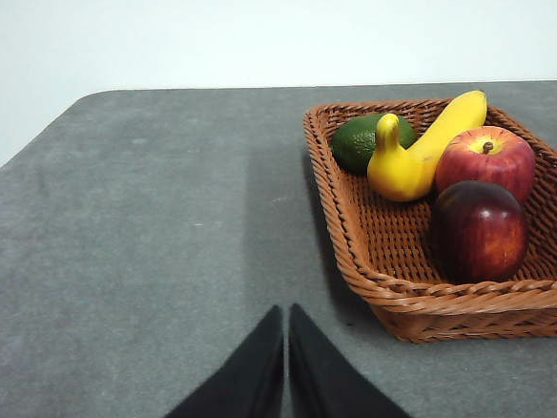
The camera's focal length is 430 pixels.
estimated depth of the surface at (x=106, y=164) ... 47 cm
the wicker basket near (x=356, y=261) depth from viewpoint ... 23 cm
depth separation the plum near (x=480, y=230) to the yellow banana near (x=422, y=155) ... 9 cm
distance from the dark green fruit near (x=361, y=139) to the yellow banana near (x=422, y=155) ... 6 cm
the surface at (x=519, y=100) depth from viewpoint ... 64 cm
